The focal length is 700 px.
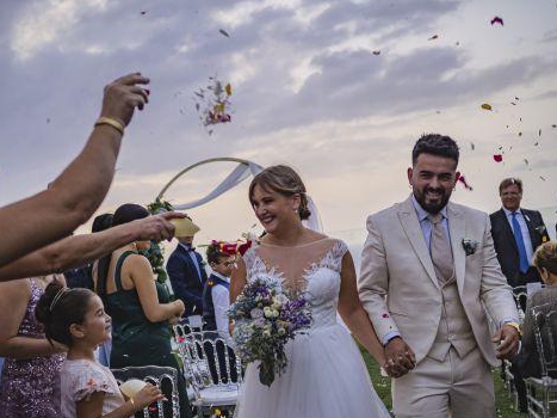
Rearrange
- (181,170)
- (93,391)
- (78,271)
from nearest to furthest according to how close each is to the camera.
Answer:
(93,391), (78,271), (181,170)

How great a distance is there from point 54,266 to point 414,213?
245 cm

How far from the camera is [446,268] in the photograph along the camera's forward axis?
13.7 ft

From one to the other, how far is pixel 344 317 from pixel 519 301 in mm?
4114

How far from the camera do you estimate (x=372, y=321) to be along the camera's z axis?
411 cm

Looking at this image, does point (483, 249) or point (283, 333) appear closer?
point (283, 333)

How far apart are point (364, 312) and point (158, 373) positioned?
1420 mm

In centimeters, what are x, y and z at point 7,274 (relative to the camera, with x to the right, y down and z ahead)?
(-89, 21, 231)

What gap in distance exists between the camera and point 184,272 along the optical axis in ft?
29.1

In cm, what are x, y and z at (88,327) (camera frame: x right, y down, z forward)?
(-97, 61, 356)

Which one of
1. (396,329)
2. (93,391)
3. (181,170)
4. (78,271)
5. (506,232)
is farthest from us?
(181,170)

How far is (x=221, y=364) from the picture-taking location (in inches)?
291

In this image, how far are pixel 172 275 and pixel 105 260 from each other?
3758 mm

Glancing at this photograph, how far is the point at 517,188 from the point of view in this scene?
8591 mm

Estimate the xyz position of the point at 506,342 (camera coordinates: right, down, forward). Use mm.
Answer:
(1265, 738, 3825)

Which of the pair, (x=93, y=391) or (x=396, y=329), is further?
(x=396, y=329)

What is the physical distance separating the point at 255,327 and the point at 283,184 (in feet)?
3.16

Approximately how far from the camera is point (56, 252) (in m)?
2.47

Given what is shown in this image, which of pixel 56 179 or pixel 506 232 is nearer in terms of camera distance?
pixel 56 179

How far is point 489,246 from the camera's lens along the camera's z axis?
4.33 m

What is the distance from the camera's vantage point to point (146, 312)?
5115mm

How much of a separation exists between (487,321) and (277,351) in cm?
142

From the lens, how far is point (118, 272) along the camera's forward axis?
5.07 metres
